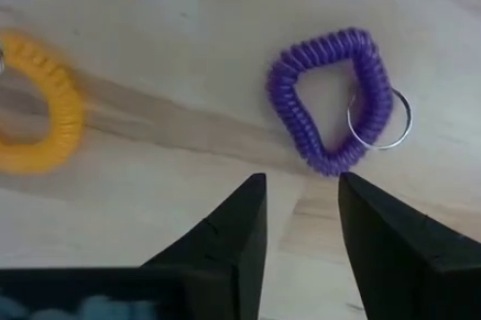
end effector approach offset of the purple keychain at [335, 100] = 1.4 in.
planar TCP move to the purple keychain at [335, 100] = Right by 0.5 in; up by 0.7 in.
